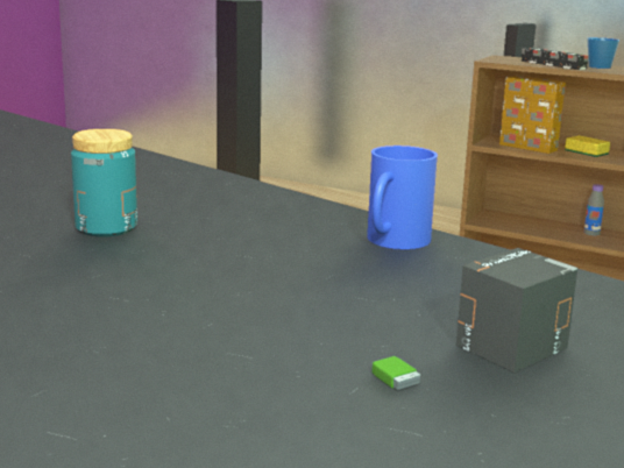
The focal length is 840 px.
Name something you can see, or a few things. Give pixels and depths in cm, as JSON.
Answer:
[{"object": "plug", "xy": [396, 373], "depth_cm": 64.9}, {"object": "jar", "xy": [104, 182], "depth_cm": 93.5}, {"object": "mug", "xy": [402, 197], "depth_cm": 93.2}, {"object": "box", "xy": [516, 307], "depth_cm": 66.3}]

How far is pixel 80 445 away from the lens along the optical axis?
1.857 ft

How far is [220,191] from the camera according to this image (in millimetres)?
1152

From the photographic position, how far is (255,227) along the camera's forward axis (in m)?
1.009

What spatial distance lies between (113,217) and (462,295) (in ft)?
1.417

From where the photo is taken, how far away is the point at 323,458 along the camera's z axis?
559 mm

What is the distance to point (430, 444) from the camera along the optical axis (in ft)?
1.894

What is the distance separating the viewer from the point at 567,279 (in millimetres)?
692

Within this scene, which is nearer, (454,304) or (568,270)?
(568,270)

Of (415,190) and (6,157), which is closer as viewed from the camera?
(415,190)

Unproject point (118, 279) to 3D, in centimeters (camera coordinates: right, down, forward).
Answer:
(-19.1, 4.5, 84.1)

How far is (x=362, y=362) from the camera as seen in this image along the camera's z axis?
2.256 ft

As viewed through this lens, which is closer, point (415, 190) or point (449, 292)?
point (449, 292)

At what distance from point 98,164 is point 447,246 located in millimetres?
401

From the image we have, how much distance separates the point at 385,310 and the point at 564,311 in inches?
6.53

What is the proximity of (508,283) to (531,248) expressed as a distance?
2.102 meters

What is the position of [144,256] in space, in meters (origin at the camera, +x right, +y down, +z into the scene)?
(-0.178, 0.024, 0.905)

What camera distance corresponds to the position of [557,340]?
0.707m
